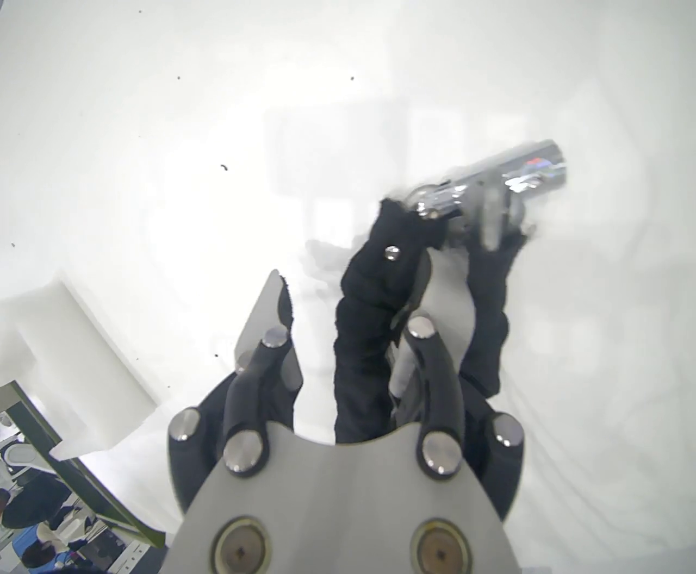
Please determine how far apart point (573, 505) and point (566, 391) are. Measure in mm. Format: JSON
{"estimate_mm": 92}
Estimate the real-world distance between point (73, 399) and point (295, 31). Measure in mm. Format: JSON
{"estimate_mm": 323}
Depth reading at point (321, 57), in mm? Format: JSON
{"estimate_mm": 117}
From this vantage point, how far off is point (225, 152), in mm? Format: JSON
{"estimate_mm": 142}
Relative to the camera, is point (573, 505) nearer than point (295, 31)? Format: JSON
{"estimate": false}
